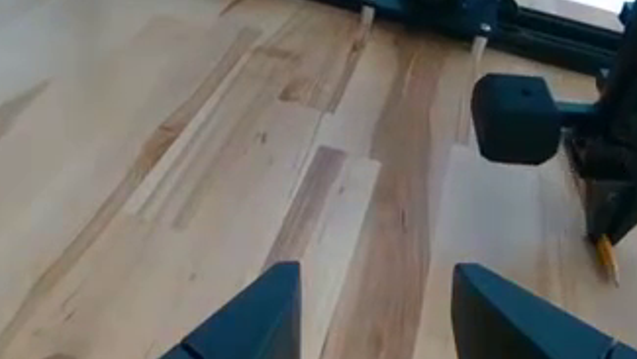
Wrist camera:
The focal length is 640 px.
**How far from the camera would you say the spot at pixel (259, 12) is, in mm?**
564 millimetres.

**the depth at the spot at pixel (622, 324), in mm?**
347 millimetres.

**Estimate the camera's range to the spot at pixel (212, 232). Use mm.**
352 millimetres.

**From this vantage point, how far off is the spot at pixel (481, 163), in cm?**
44.2 centimetres.

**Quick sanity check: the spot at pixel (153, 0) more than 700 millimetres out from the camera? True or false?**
False.

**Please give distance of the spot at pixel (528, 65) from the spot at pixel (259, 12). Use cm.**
24.5 centimetres.

